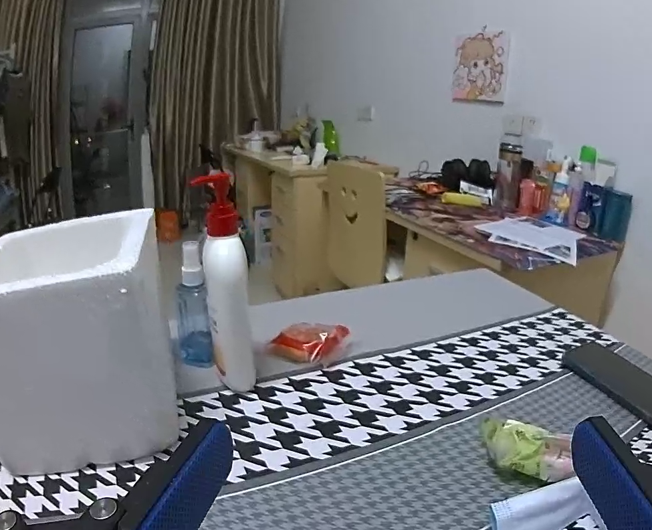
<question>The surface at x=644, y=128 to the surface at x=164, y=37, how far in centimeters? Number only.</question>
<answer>358.7</answer>
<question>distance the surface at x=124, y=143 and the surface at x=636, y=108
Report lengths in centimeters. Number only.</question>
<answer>377.7</answer>
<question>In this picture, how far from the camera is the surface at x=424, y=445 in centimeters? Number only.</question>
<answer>31.0</answer>
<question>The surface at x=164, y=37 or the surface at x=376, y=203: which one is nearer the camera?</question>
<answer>surface at x=376, y=203</answer>
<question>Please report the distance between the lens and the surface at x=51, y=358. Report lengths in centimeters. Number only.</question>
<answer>23.0</answer>
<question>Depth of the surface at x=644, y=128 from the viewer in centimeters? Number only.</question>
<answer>87.4</answer>
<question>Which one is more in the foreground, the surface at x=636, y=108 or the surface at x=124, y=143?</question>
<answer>surface at x=636, y=108</answer>
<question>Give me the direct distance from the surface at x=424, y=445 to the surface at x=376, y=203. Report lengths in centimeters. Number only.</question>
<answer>89.2</answer>
